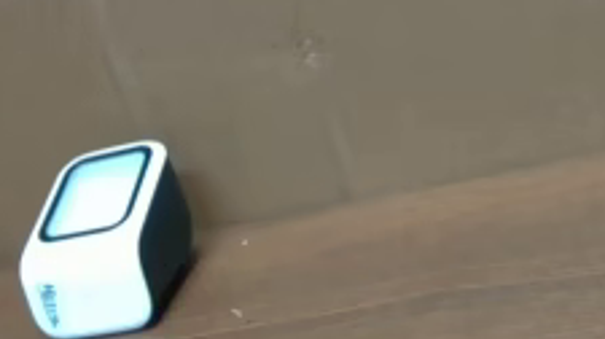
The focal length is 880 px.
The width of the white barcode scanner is 11.7 centimeters.
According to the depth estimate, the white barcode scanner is 55.6 centimeters from the camera.
